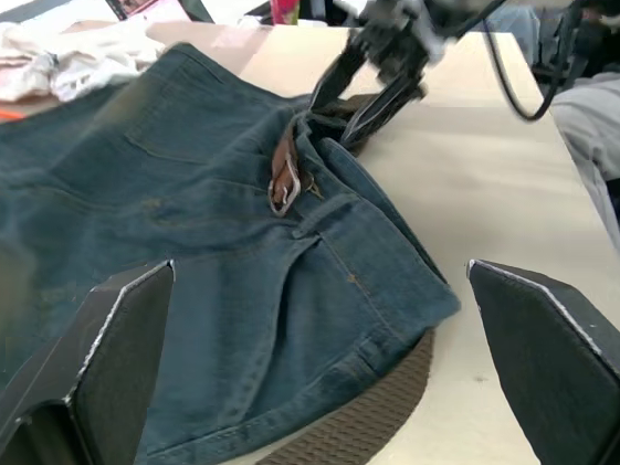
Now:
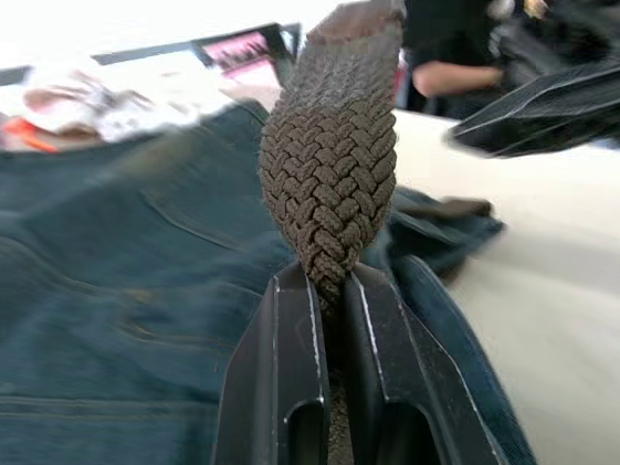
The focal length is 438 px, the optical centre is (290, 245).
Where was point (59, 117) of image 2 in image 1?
[13, 86]
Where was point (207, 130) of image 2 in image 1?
[157, 76]
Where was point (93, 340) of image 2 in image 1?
[137, 236]
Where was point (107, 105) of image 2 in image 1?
[55, 68]
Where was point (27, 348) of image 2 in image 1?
[94, 250]
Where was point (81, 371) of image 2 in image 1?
[138, 253]
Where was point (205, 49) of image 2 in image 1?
out of view
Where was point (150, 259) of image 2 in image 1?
[151, 179]
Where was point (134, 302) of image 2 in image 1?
[153, 208]
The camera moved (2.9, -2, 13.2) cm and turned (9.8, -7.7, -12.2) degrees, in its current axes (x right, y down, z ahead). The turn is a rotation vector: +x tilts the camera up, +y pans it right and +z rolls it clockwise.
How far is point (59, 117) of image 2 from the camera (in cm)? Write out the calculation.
In image 1: (13, 86)
Lens distortion: small
With the camera's turn undone = (13, 86) rotated by (-9.8, 7.7, 12.2) degrees = (128, 131)
Shift in x = 128 - 59 = 69 px
Pixels from centre = 128 - 290 = -162 px
Depth = (focal length × move right - pixels from centre × move ahead) / shift = (438 × 2.9 - (-162) × 13.2) / 69 = (1270.2 - (-2138.4)) / 69 = 3408.6 / 69 = 49.4 cm
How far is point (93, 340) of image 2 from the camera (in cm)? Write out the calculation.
In image 1: (137, 236)
Lens distortion: small
With the camera's turn undone = (137, 236) rotated by (-9.8, 7.7, 12.2) degrees = (197, 285)
Shift in x = 197 - 93 = 104 px
Pixels from centre = 197 - 290 = -93 px
Depth = (focal length × move right - pixels from centre × move ahead) / shift = (438 × 2.9 - (-93) × 13.2) / 104 = (1270.2 - (-1227.6)) / 104 = 2497.8 / 104 = 24.0 cm
